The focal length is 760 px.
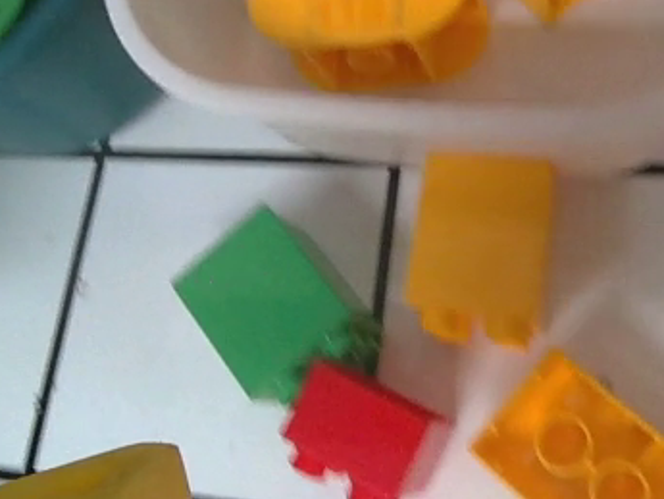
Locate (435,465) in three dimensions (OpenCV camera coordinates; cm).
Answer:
(2.7, 5.5, 19.6)

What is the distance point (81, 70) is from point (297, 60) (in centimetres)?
6.0

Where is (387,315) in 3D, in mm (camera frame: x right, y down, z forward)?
(16, 18, 213)

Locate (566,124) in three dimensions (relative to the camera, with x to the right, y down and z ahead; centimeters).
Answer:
(4.6, -2.4, 14.3)

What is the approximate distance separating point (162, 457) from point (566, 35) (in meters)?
0.17

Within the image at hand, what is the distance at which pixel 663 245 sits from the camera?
0.19m

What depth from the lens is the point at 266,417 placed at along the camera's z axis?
218 millimetres

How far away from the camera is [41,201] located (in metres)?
0.26

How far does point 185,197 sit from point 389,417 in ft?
0.34

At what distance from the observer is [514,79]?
21.4 cm

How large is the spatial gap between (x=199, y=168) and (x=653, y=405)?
150mm

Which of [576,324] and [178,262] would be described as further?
[178,262]

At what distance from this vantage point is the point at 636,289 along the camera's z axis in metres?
0.19

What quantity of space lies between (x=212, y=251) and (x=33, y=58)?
6.4 centimetres

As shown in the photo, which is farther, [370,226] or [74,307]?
[74,307]

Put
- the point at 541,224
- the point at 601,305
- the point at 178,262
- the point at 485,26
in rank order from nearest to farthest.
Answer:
1. the point at 541,224
2. the point at 601,305
3. the point at 485,26
4. the point at 178,262

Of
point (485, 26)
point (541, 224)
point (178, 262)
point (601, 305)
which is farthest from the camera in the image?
point (178, 262)

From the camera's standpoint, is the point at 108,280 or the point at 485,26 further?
the point at 108,280

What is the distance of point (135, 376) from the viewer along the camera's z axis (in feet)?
0.77

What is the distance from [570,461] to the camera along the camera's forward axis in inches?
6.62

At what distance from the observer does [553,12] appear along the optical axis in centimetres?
20.9

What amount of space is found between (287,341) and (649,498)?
0.09 meters

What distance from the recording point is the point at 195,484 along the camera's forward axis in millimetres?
220
